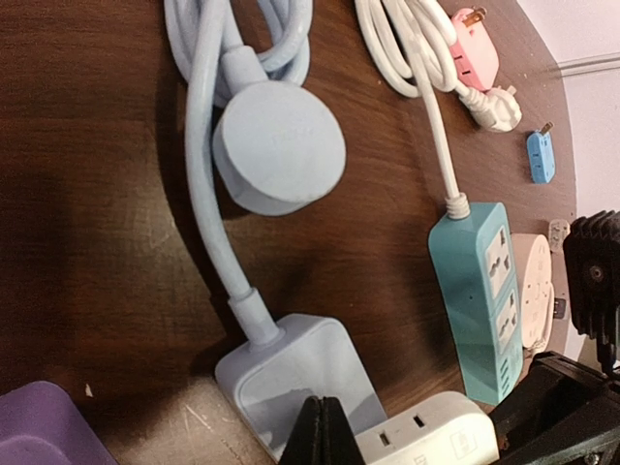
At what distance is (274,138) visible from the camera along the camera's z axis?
0.262 feet

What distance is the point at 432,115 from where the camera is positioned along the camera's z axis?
15.7cm

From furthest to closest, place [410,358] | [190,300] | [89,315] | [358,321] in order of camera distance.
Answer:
1. [410,358]
2. [358,321]
3. [190,300]
4. [89,315]

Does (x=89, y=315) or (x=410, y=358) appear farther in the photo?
(x=410, y=358)

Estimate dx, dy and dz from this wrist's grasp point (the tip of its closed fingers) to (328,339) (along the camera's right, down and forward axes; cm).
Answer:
(0.2, -2.1, 0.9)

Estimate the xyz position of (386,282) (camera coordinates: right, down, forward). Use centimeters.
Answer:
(3.3, 2.0, 15.7)

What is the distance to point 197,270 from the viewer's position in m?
0.102

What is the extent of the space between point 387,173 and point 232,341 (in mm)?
105

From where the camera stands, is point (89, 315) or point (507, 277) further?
point (507, 277)

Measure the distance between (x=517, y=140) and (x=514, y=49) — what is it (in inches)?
5.29

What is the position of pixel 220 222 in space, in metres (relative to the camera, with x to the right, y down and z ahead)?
(-0.028, -0.006, 0.089)

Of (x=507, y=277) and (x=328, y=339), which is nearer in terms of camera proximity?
(x=328, y=339)

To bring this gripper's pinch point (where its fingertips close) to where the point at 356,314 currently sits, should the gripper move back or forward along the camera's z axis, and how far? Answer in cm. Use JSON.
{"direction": "forward", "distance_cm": 5.3}

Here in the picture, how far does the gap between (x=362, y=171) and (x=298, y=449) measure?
0.381ft

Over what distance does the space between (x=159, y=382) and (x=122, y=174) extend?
69 millimetres

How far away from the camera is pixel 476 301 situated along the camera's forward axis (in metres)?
0.171

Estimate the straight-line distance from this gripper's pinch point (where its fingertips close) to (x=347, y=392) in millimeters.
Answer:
15

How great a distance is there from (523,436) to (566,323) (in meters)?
0.548

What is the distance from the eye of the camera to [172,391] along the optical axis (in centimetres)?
9.7

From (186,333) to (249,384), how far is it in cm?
3.0

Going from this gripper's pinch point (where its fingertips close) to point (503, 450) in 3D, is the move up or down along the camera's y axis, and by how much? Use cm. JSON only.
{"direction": "down", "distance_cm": 5.2}

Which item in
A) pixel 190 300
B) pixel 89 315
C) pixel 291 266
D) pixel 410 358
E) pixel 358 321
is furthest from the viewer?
pixel 410 358

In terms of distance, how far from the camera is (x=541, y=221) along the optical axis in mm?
327

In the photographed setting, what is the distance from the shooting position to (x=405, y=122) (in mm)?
164

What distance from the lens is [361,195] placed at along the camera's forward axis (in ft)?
0.477

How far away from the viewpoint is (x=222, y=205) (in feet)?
0.352

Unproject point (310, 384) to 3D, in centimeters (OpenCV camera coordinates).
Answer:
(-0.3, 4.5, 9.7)
